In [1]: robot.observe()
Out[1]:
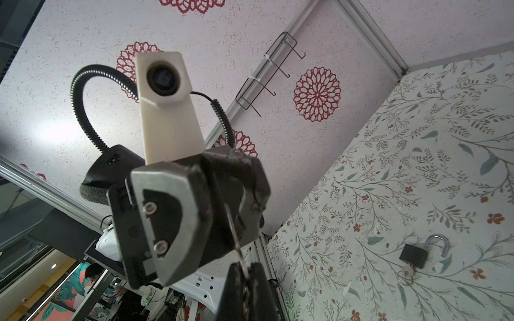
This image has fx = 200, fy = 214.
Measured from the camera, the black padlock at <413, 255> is 33.6 cm away.
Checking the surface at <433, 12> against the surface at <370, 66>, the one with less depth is the surface at <433, 12>.
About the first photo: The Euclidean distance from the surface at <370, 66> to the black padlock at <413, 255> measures 60.3 cm.
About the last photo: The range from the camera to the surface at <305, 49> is 66.1 cm.
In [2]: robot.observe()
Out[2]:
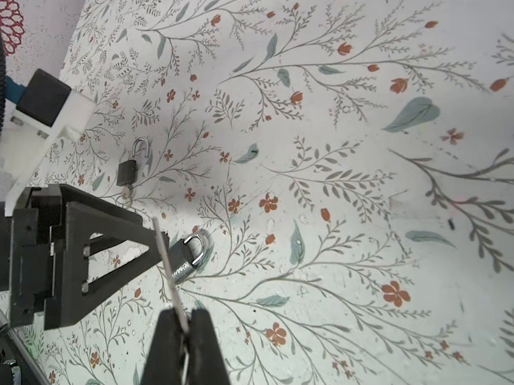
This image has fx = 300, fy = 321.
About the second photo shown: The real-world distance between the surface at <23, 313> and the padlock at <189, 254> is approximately 16.0 cm.
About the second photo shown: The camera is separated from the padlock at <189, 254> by 30.2 cm.
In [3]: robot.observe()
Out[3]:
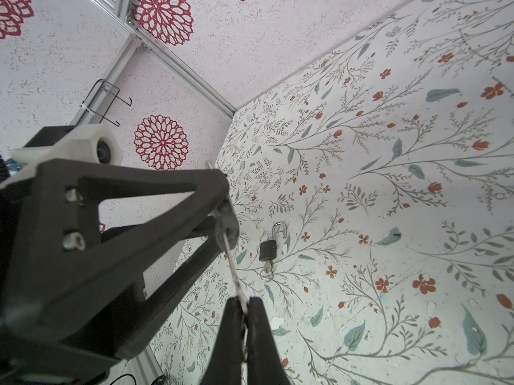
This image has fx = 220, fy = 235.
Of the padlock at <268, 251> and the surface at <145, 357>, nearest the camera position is the padlock at <268, 251>.
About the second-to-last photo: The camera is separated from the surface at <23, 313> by 15.6 cm.
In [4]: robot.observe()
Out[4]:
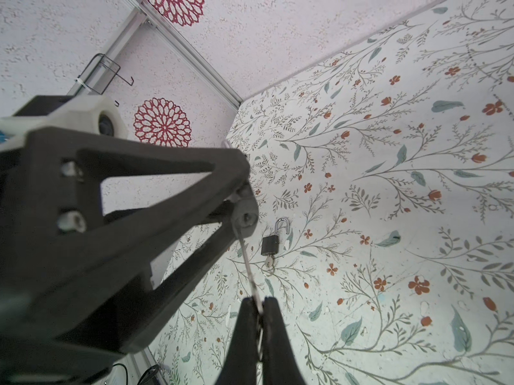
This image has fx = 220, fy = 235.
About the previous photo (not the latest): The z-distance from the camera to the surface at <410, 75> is 31.7 cm.
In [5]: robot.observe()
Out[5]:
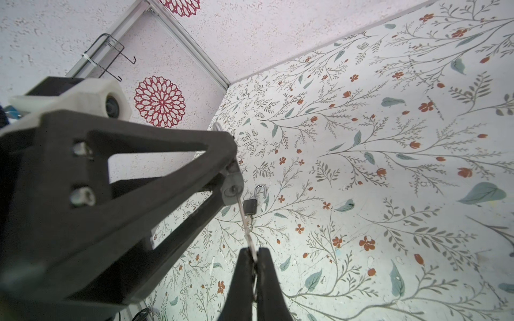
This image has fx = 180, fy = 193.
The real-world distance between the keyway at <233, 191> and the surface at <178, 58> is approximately 74.1 cm.
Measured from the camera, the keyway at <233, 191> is 10.9 cm away.
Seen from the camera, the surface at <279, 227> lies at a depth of 31.0 cm.
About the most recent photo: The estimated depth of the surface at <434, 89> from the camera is 26.3 cm.
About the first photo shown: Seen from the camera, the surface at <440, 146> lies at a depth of 42.1 cm.
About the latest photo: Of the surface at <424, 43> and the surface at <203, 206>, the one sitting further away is the surface at <424, 43>.
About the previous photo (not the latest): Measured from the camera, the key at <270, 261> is 35.3 cm away.
